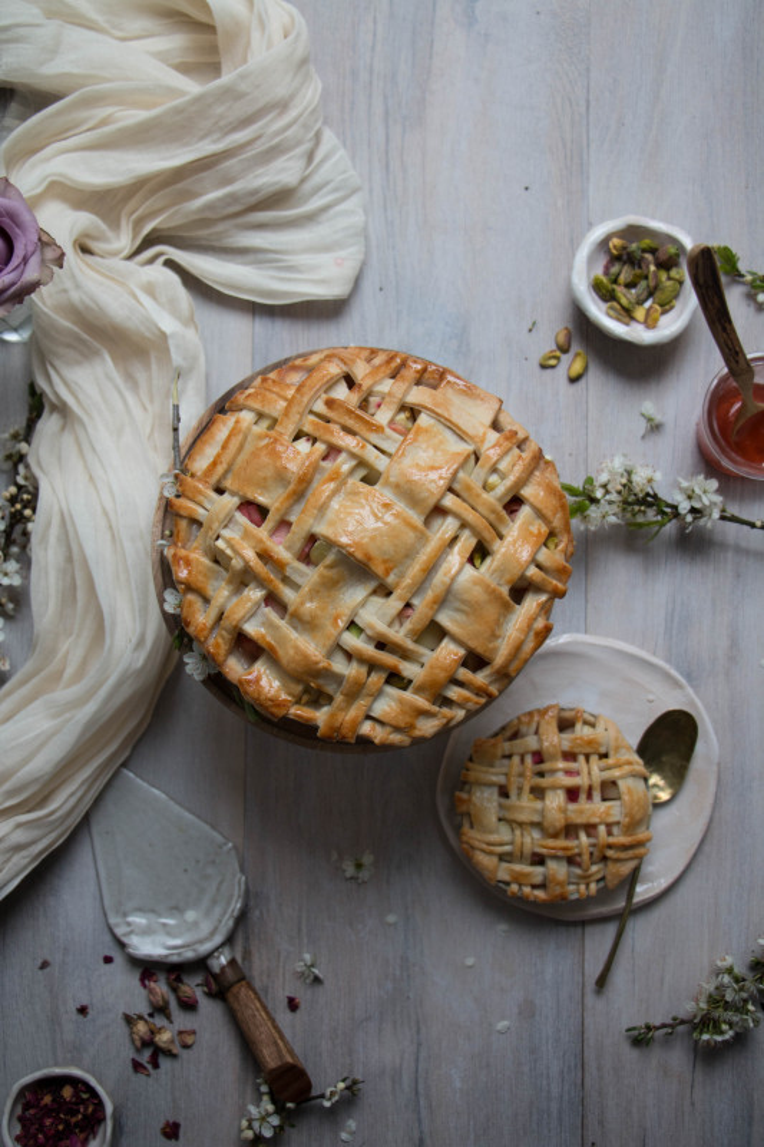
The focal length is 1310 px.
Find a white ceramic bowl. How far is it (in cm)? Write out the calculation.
Position in the image: (595, 263)
Edges: (602, 224), (661, 343)
Size in the image = sqrt((661 - 602)**2 + (343 - 224)**2) = 133 px
Real size ~ 8.2 cm
Depth = focal length * real size / size in the image = 1310 * 8.2 / 133 = 80.8 cm
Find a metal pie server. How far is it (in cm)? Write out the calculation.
Position in the image: (184, 905)
Edges: (109, 782), (298, 1100)
Size in the image = sqrt((298 - 109)**2 + (1100 - 782)**2) = 370 px
Real size ~ 22.4 cm
Depth = focal length * real size / size in the image = 1310 * 22.4 / 370 = 79.3 cm
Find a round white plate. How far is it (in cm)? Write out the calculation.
Position in the image: (632, 711)
Edges: (546, 643), (670, 886)
Size in the image = sqrt((670 - 546)**2 + (886 - 643)**2) = 273 px
Real size ~ 16.9 cm
Depth = focal length * real size / size in the image = 1310 * 16.9 / 273 = 81.1 cm
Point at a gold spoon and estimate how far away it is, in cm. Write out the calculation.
Position in the image: (661, 786)
Edges: (601, 987), (681, 708)
Size in the image = sqrt((681 - 601)**2 + (987 - 708)**2) = 290 px
Real size ~ 17.7 cm
Depth = focal length * real size / size in the image = 1310 * 17.7 / 290 = 80.0 cm
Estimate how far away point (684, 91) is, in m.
0.840
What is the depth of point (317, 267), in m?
0.809
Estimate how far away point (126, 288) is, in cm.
78.0
